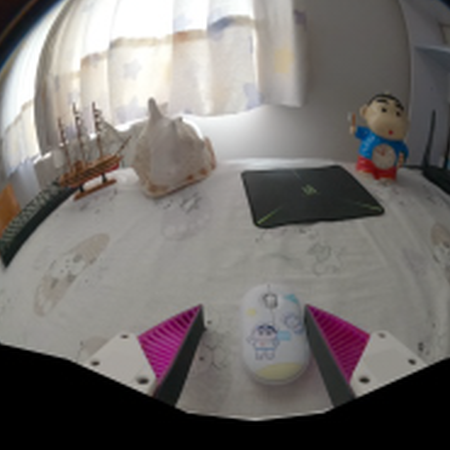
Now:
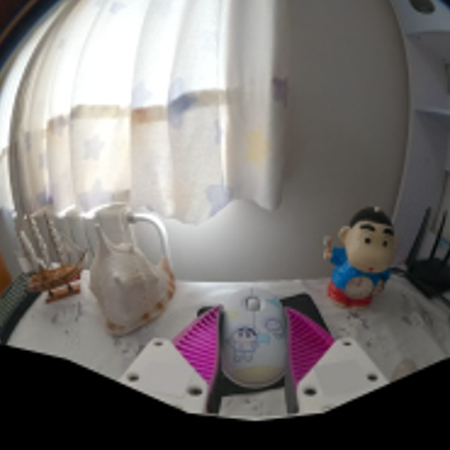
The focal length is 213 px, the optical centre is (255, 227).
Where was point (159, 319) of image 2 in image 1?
[202, 182]
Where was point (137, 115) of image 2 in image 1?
[179, 36]
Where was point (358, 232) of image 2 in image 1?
[376, 105]
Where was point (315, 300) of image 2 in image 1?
[347, 170]
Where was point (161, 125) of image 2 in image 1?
[201, 42]
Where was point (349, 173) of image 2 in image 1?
[363, 87]
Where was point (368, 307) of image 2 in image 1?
[395, 181]
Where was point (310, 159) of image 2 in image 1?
[328, 73]
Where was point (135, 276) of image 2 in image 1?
[185, 134]
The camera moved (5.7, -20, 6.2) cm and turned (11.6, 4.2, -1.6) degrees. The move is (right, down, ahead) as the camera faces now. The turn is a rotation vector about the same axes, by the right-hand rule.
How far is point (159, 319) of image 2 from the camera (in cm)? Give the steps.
In image 1: (202, 182)
Lens distortion: too large to triangulate
Depth by eye ≈ 37.4 cm
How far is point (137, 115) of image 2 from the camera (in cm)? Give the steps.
In image 1: (179, 36)
Lens distortion: too large to triangulate
Depth by eye ≈ 42.3 cm
